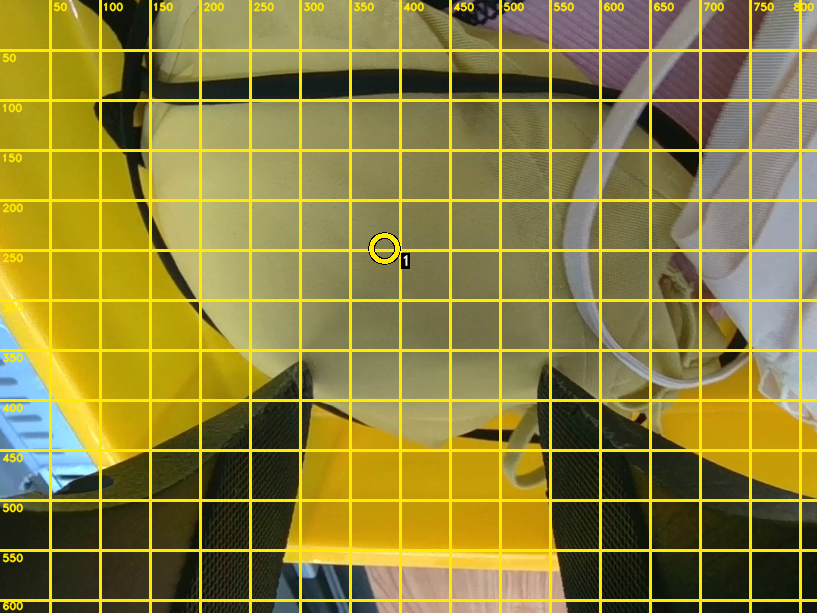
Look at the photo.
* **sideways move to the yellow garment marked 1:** 9mm to the left
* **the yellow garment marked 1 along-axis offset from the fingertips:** 13mm
